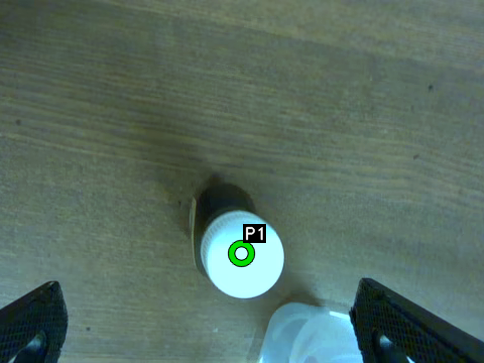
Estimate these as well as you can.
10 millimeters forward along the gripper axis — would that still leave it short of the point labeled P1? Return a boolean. True
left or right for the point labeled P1 Right
